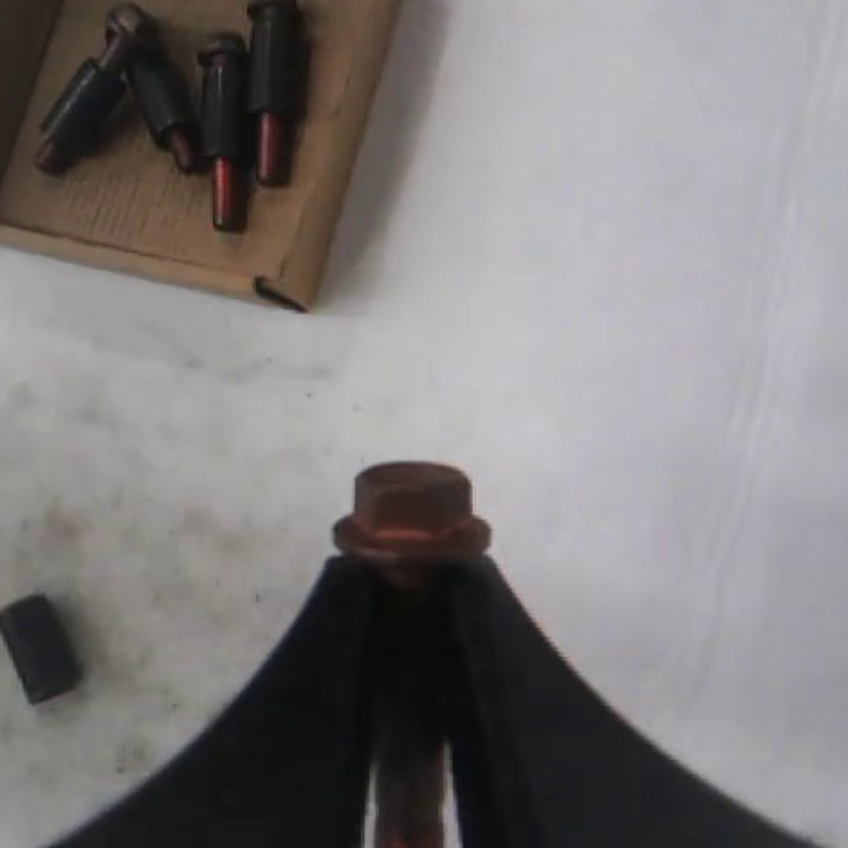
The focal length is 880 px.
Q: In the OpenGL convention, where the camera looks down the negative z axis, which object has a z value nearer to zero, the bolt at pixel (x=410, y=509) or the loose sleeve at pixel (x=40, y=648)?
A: The bolt
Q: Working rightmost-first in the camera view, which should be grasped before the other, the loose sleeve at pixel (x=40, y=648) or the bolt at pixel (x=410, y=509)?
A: The bolt
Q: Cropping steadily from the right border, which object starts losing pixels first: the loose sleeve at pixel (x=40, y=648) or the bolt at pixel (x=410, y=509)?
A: The bolt
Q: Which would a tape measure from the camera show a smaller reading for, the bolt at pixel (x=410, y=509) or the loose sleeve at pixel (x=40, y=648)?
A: The bolt
